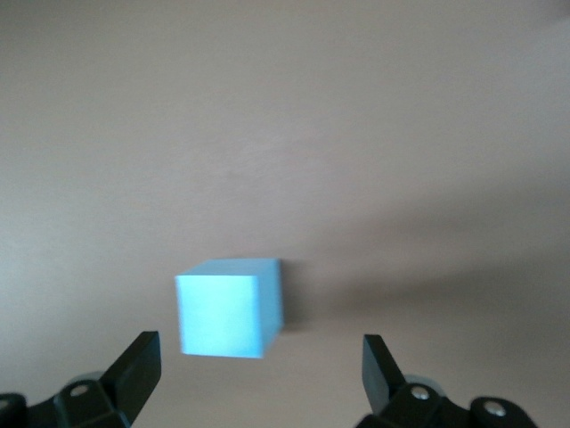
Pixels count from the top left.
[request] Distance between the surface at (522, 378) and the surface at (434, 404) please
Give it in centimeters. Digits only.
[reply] 22.3
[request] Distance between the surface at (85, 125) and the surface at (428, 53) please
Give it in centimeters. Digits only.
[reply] 31.1
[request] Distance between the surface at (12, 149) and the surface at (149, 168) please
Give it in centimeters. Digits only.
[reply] 16.0
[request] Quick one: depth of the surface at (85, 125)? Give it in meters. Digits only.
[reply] 0.328
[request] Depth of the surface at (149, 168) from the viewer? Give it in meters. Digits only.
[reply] 0.316
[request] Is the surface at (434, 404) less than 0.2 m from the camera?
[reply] yes
